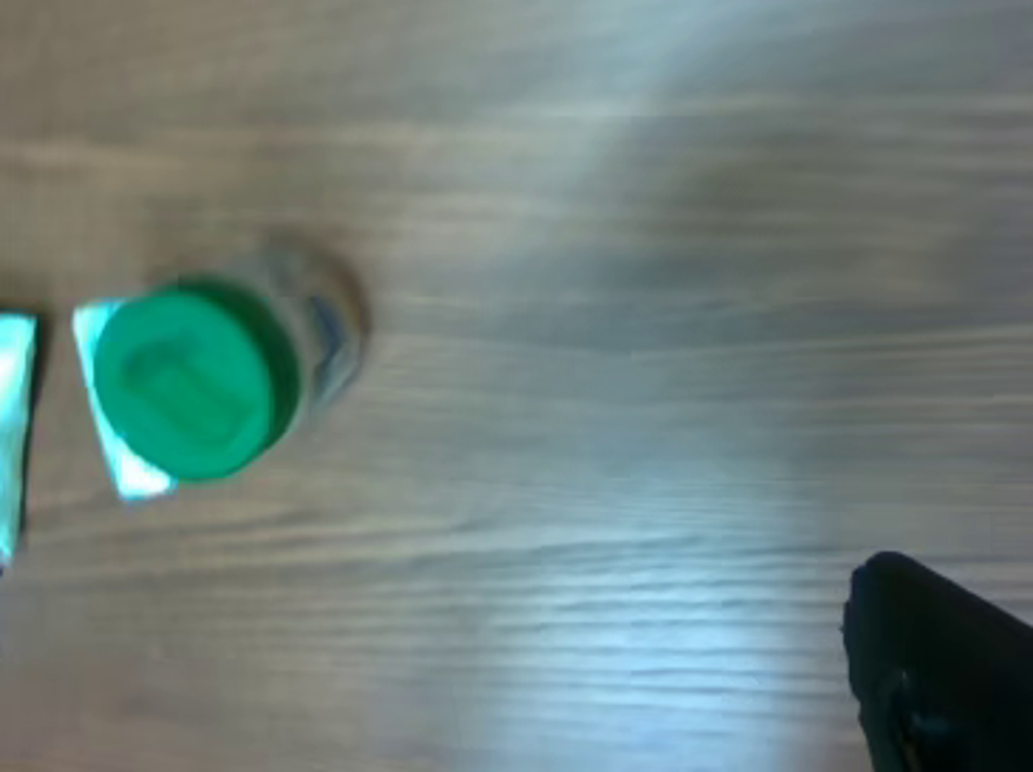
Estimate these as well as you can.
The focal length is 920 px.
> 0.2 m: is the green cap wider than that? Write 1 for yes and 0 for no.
0
